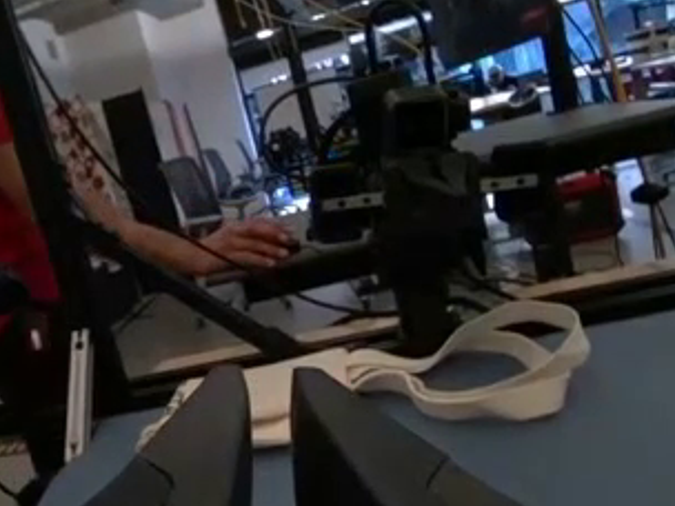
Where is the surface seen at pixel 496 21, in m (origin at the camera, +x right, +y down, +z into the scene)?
(0.253, -0.384, 1.272)

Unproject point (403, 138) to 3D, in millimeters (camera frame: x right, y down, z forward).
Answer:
(50, -94, 615)

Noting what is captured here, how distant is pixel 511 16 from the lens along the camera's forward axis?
3.961 ft

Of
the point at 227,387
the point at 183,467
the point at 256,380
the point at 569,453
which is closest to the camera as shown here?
the point at 183,467

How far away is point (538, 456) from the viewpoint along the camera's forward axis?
524mm

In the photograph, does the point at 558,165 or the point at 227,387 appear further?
the point at 558,165

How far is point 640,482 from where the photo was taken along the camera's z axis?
473 mm

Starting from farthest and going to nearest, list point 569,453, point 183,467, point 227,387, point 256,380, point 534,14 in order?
1. point 534,14
2. point 256,380
3. point 569,453
4. point 227,387
5. point 183,467

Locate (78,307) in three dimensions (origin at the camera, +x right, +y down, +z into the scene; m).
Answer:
(-0.290, 0.061, 0.770)

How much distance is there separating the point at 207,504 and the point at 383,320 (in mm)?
771

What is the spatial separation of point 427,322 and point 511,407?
0.557 ft

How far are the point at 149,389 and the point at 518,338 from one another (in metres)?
0.40

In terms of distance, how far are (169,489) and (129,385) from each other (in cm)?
80.7

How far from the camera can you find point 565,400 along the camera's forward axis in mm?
598

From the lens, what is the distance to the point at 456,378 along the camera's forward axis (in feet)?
2.24

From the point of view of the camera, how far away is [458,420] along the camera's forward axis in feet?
1.98

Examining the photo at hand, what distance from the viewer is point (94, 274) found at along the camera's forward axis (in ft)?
2.56

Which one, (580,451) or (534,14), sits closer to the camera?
(580,451)

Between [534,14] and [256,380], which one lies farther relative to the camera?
[534,14]

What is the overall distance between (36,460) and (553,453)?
568 millimetres

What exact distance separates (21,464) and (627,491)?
67.0cm

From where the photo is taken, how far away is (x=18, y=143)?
0.72 m

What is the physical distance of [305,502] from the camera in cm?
9.4
